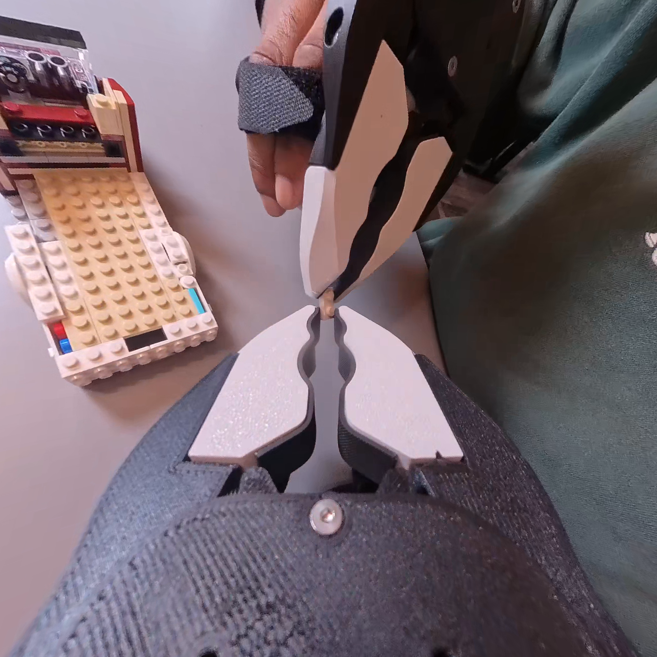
Are the camera and the spot at [162, 52] separated by more than 100mm? (Y/N) -> Y
i need the depth for the spot at [561, 376] -> Approx. 158mm
What is the distance between the camera and the spot at [365, 175]? -> Approx. 109mm
I'd like the distance from the camera to the spot at [365, 185]. -> Approx. 112mm
What's the z-distance of the spot at [651, 544] from the camera? -> Approx. 126mm
Tell me the distance from the viewpoint to the spot at [121, 596]. -> Approx. 41mm
